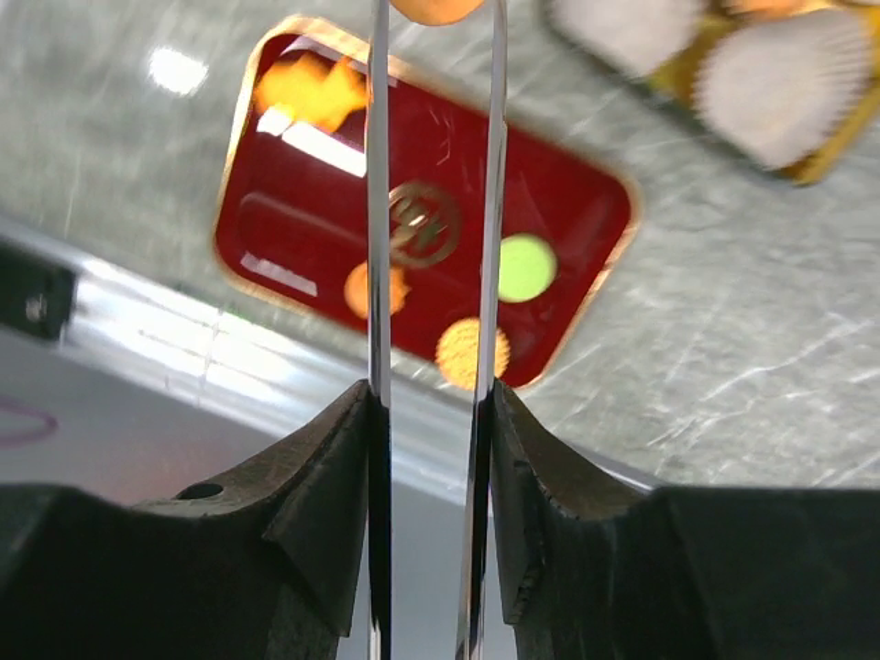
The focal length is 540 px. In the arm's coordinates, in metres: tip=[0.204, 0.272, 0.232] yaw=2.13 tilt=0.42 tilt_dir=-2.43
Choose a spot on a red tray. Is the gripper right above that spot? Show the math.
Red tray: pixel (292, 220)
Going straight down, the gripper lands at: (469, 205)
Error right in the picture ≈ -0.116 m
Error up in the picture ≈ -0.011 m
Picture right, in the arm's axes = (cos(yaw), sin(yaw)) = (cos(2.13), sin(2.13)) = (-0.531, 0.848)
Picture up, in the arm's axes = (-sin(yaw), cos(yaw)) = (-0.848, -0.531)
Move = error right × picture right + error up × picture up = -0.116 × (-0.531, 0.848) + (-0.011) × (-0.848, -0.531) = (0.071, -0.093) m
New position = tip + move = (0.204, 0.272) + (0.071, -0.093) = (0.275, 0.179) m
Distance to move = √(0.071² + (-0.093)²) = 0.117 m
Lined up (within 0.02 m)? 0.117 ≥ 0.02, so no
